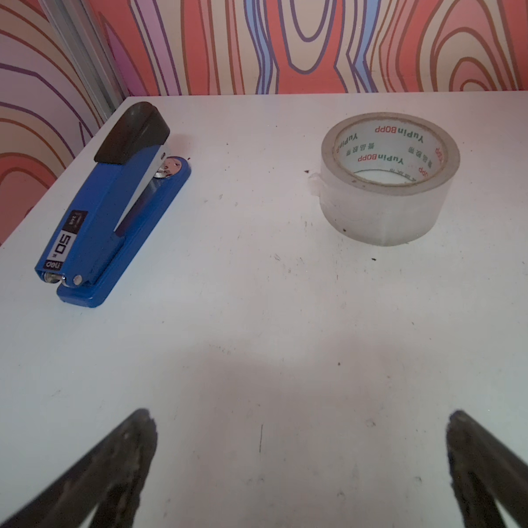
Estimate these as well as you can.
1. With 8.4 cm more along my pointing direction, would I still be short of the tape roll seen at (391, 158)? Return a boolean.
true
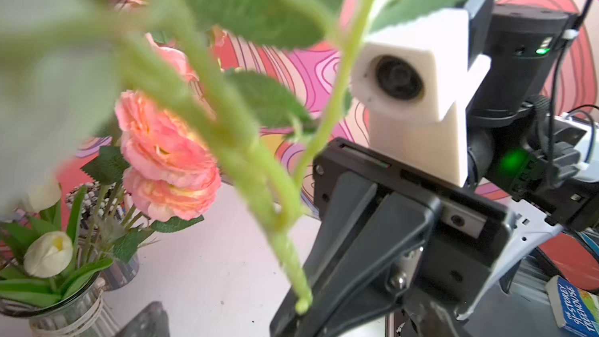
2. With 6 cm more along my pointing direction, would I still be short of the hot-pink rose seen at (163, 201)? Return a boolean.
true
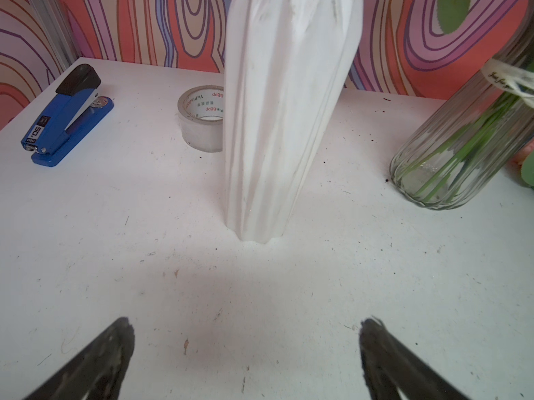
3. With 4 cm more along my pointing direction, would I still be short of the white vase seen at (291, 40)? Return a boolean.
true
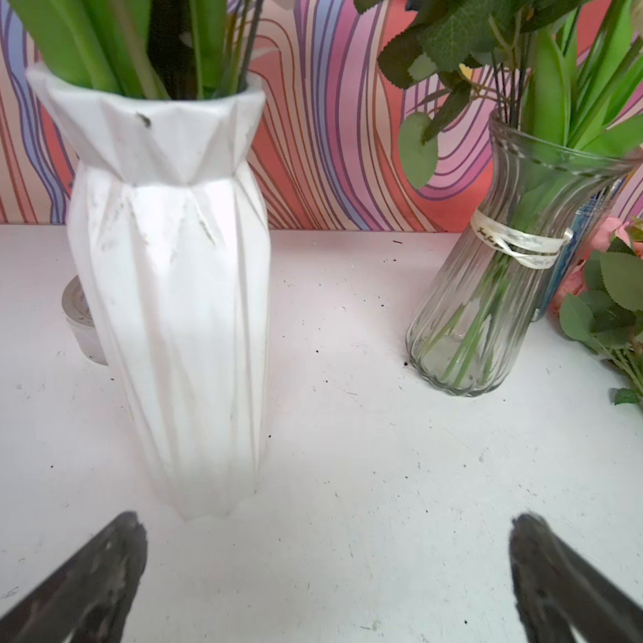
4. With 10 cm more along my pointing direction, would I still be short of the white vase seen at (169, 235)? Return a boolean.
false
